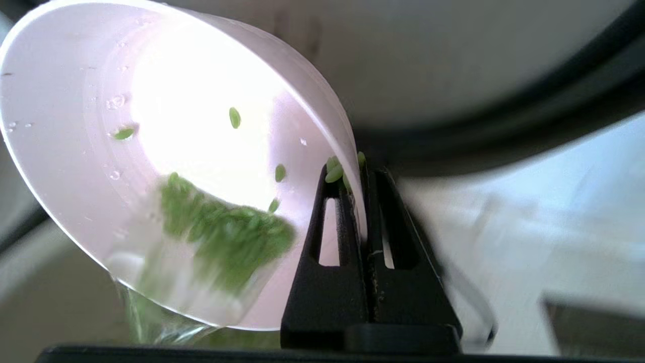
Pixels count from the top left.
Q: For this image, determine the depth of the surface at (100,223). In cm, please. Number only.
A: 16
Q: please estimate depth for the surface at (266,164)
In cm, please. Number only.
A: 16
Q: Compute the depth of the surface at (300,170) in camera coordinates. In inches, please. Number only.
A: 6
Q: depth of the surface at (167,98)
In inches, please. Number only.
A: 6
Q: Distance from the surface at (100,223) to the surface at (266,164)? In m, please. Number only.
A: 0.09
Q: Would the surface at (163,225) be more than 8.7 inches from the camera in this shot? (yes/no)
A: No.
